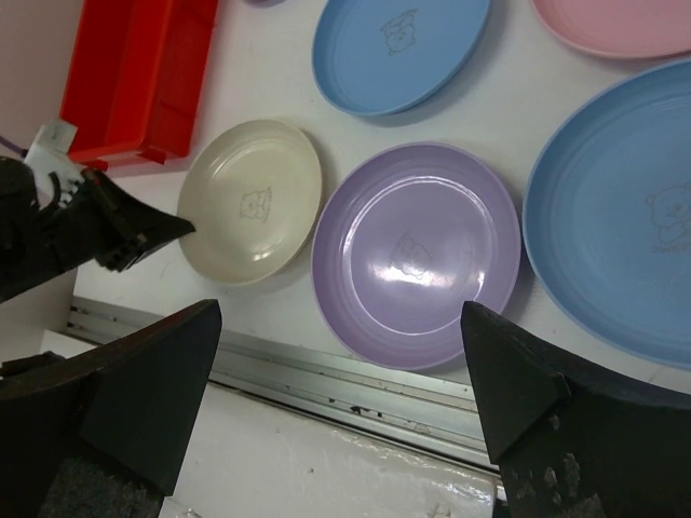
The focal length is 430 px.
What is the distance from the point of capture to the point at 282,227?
1.581 ft

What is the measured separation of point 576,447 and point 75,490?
0.088 m

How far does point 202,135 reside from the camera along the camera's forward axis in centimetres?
59.4

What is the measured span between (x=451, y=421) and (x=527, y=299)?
11.7cm

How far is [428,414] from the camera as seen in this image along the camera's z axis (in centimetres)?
35.7

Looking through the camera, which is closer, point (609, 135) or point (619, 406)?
point (619, 406)

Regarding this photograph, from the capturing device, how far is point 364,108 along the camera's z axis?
437 mm

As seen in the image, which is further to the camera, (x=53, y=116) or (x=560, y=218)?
(x=53, y=116)

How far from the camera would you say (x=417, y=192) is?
1.290 ft

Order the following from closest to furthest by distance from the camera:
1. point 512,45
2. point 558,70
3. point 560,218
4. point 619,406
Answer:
point 619,406 < point 560,218 < point 558,70 < point 512,45

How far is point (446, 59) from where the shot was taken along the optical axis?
394mm

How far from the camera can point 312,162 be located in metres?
0.470

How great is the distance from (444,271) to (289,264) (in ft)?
0.586

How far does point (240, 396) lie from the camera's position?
470 millimetres

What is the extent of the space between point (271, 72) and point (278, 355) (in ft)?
1.146

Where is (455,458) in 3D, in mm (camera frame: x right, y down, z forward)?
(81, 163, 340)

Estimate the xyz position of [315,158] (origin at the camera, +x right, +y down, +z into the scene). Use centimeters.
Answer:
(-4.3, -10.6, 45.8)

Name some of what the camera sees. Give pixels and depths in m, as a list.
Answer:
- metal rail (325, 378): 0.422 m
